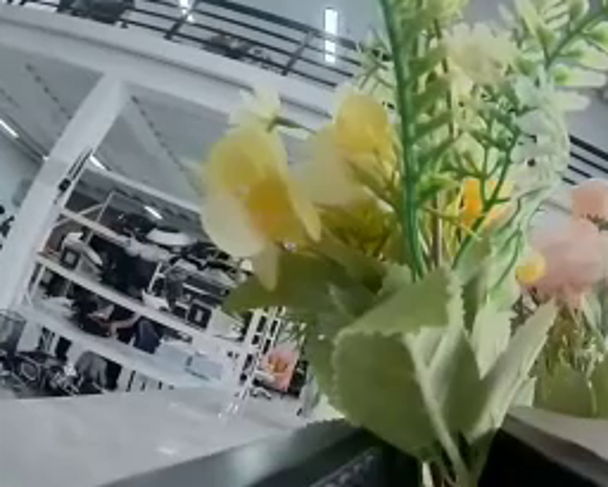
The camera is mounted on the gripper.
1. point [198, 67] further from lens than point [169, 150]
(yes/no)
No.
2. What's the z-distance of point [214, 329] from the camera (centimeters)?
252
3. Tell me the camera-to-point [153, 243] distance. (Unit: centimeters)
258
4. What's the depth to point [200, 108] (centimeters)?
285
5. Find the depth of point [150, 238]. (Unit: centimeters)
261
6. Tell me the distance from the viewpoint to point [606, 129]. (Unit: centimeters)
290
